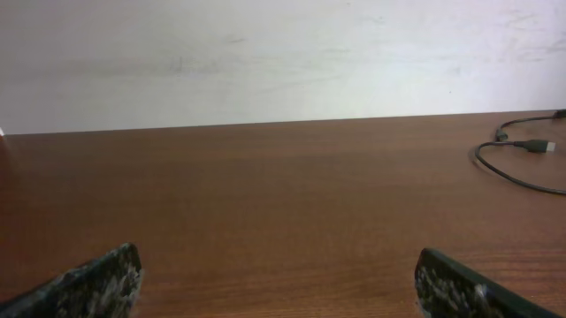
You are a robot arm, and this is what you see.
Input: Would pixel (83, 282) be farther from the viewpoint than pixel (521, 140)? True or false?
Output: False.
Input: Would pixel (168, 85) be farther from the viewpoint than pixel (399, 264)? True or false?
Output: True.
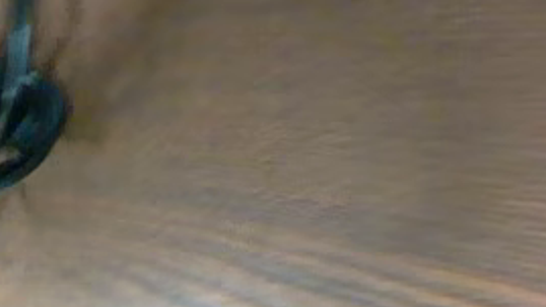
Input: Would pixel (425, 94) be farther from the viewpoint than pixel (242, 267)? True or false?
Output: False.
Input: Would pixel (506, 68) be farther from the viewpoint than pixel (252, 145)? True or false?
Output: False.
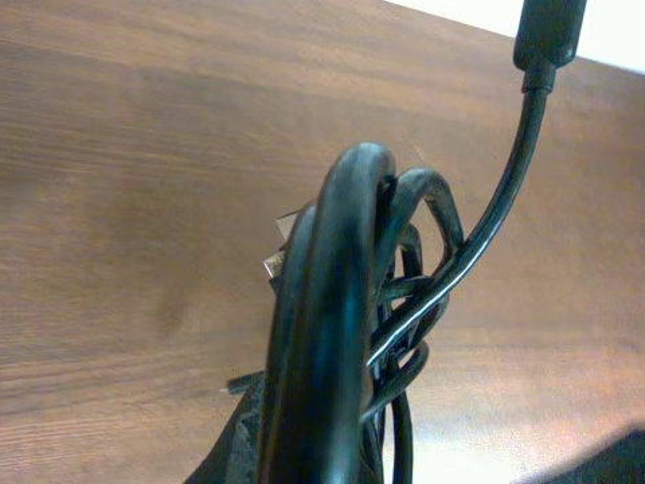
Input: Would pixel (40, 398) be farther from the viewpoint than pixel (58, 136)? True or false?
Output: False.
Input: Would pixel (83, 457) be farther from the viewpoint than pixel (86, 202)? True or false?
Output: False.
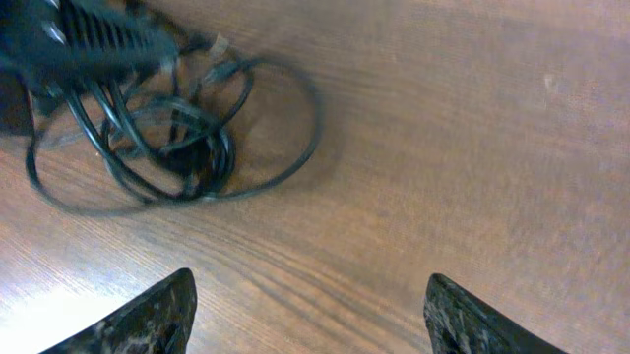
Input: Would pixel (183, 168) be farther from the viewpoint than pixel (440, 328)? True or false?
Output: True.
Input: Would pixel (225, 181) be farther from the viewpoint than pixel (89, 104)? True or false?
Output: False.
